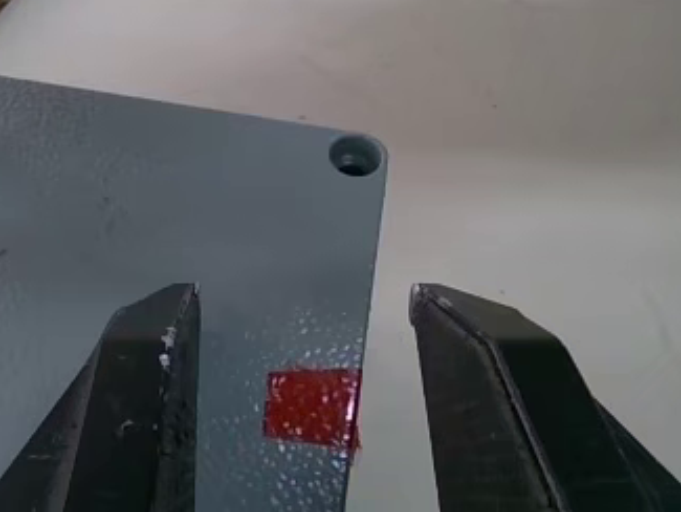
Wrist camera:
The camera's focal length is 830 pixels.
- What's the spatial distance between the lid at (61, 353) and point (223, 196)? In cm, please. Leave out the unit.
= 3.2
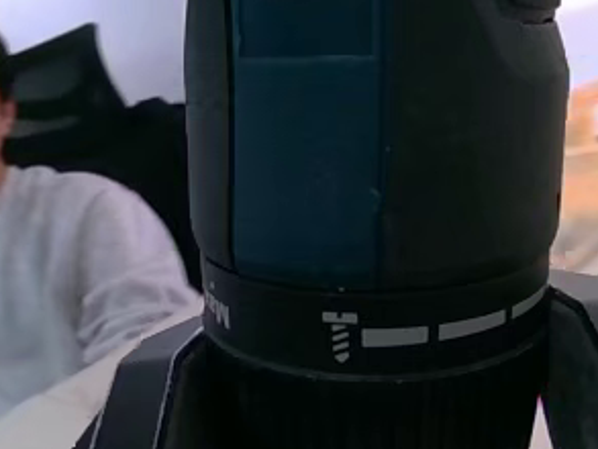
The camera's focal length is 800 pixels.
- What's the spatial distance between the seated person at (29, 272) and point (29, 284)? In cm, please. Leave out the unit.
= 1.4
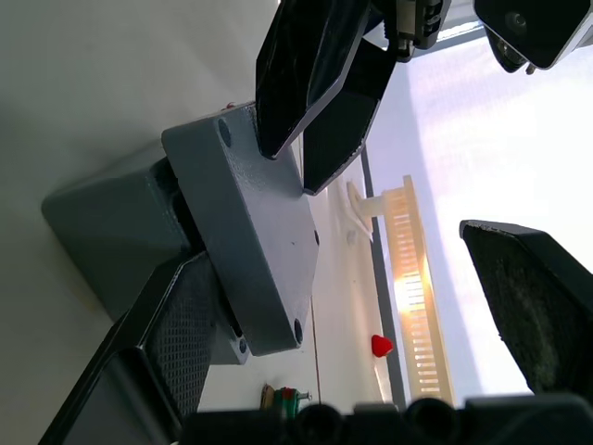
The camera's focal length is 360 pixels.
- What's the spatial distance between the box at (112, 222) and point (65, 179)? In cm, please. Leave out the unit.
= 2.9
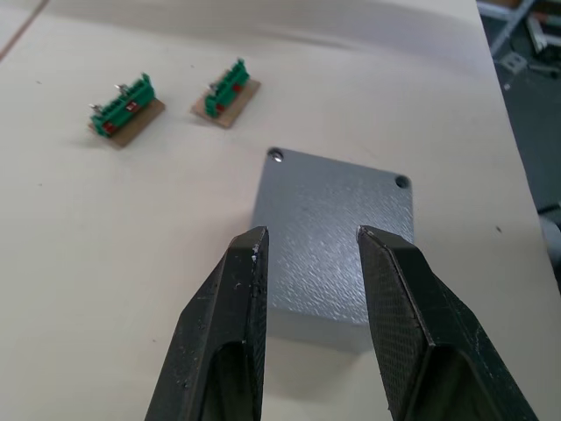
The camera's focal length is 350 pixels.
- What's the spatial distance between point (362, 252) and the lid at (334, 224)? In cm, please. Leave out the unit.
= 5.1
